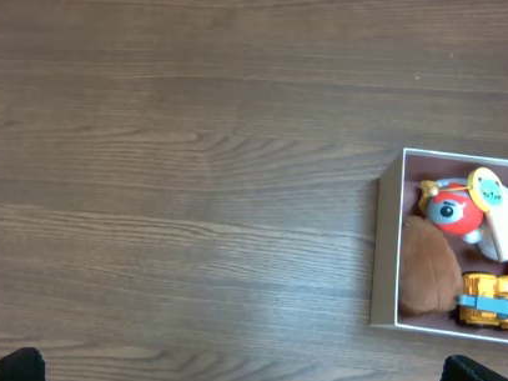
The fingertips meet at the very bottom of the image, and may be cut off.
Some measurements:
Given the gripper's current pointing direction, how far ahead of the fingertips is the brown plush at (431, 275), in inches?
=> ~11.0 in
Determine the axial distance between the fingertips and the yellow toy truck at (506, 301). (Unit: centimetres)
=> ~26.0 cm
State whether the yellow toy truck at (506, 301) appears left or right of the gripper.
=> right
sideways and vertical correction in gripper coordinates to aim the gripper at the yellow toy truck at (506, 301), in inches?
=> 10.3 in right, 6.9 in down
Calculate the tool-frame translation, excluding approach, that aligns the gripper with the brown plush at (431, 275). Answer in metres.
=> 0.190 m right, 0.156 m down
